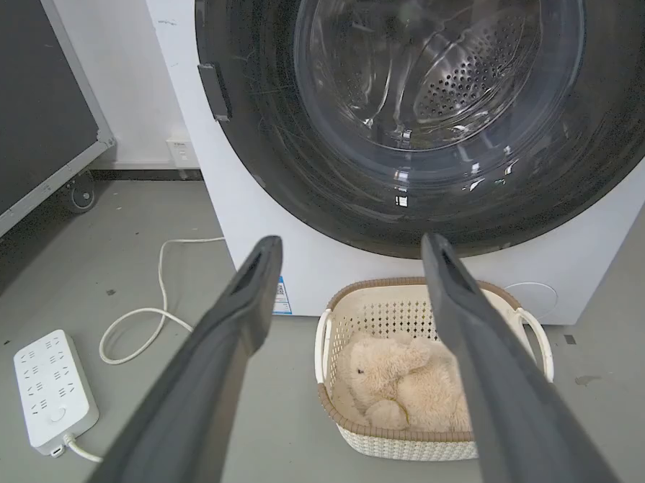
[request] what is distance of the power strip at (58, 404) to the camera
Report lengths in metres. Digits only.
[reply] 0.575
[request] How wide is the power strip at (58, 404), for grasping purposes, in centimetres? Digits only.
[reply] 11.0
